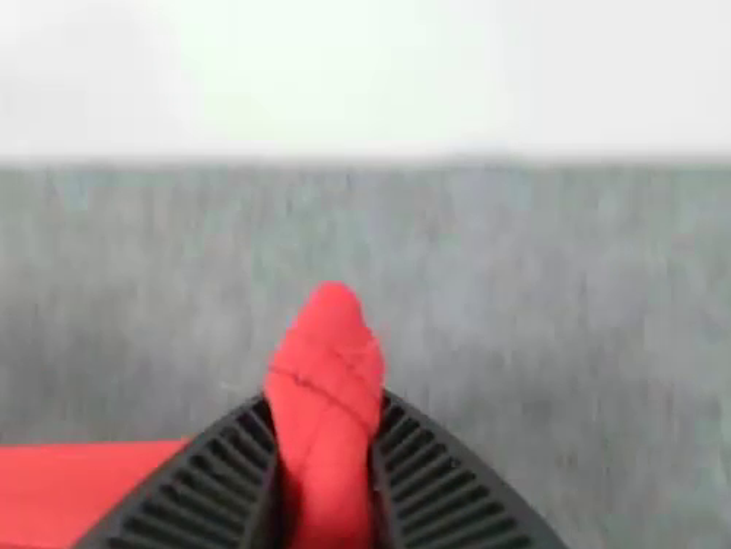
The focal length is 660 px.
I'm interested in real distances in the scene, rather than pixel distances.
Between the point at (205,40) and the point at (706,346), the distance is 291 mm.
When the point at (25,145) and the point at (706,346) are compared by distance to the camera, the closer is the point at (706,346).
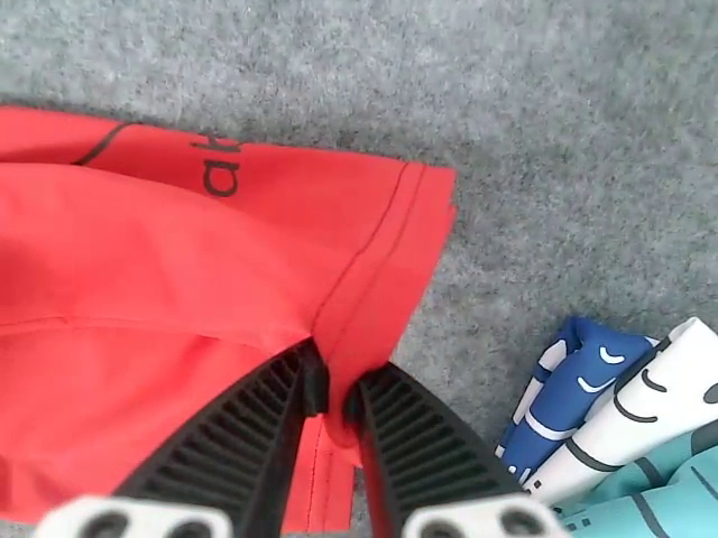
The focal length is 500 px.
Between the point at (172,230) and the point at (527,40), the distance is 143 mm.
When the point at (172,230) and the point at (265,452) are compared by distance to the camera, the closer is the point at (265,452).
